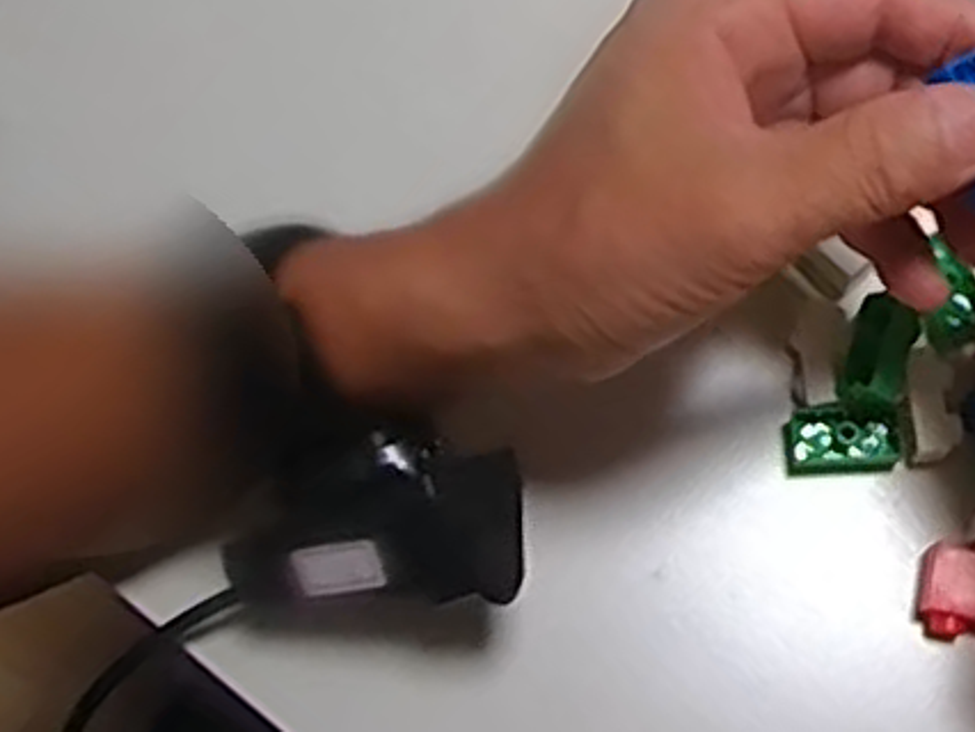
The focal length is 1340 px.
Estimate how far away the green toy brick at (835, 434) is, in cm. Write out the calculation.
Endpoints: (782, 440), (901, 434)
True size: about 3.5 cm
Size in the image = sqrt((901 - 782)^2 + (440 - 434)^2) = 119 px
Distance from the camera = focal length * true size / size in the image = 1340 * 3.5 / 119 = 39.4 cm
